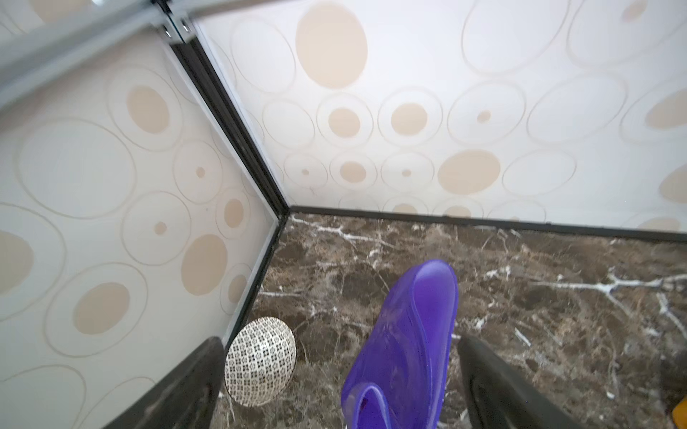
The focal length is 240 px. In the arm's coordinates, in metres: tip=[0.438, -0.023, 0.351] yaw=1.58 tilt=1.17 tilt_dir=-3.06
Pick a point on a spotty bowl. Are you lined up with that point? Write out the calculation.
Spotty bowl: at (260, 361)
Spot straight below the gripper: (381, 405)
Error right in the image ≈ -0.176 m
Error up in the image ≈ 0.050 m
Image right, in the arm's axes = (cos(yaw), sin(yaw)) = (cos(1.58), sin(1.58)) = (-0.009, 1.000)
Image up, in the arm's axes = (-sin(yaw), cos(yaw)) = (-1.000, -0.009)
Move = error right × image right + error up × image up = -0.176 × (-0.009, 1.000) + 0.050 × (-1.000, -0.009) = (-0.048, -0.176) m
New position = tip + move = (0.438, -0.023) + (-0.048, -0.176) = (0.390, -0.199) m
Length of the move = √((-0.048)² + (-0.176)²) = 0.182 m
Lined up (within 0.02 m)? 0.182 ≥ 0.02, so no
